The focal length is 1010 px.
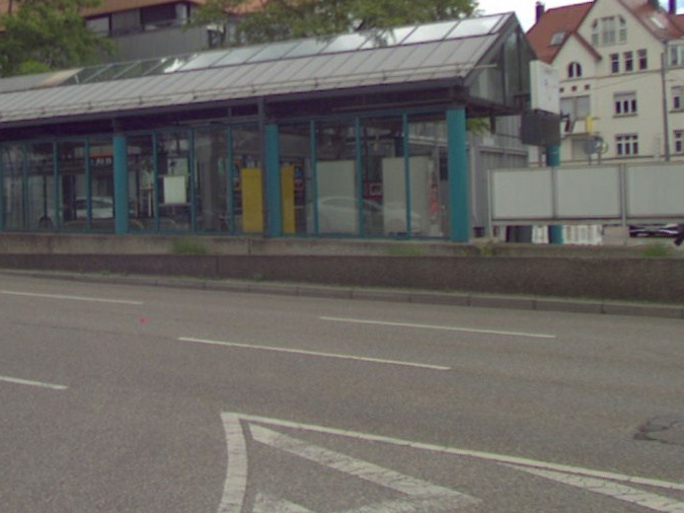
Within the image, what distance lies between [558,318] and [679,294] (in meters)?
2.08

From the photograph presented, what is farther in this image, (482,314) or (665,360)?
(482,314)

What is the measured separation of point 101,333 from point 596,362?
4.71 metres

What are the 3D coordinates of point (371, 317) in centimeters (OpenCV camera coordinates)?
(32, 72, 1286)

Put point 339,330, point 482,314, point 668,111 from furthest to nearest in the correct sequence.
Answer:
1. point 668,111
2. point 482,314
3. point 339,330

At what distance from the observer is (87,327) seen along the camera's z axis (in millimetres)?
10504

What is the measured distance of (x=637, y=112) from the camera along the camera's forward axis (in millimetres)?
80903

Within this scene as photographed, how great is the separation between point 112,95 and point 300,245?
558 cm

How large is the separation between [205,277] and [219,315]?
5623 mm

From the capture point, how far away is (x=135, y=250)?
750 inches

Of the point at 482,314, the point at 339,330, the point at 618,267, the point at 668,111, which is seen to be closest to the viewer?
the point at 339,330

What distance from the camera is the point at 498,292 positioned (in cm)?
1565

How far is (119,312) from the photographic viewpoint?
12213mm

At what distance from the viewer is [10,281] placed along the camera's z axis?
1737cm

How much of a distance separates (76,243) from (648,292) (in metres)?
11.4

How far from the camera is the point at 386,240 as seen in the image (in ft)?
59.4

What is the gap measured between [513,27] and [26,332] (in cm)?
1317

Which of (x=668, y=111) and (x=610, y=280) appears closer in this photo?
(x=610, y=280)

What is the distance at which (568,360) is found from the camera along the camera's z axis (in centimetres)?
986

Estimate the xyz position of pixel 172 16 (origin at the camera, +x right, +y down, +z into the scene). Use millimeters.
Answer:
(-7189, -9950, 42205)

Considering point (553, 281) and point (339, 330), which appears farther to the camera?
point (553, 281)

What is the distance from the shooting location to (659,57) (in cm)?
7967

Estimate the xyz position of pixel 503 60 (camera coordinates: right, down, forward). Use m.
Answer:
(2.92, -3.57, 19.61)
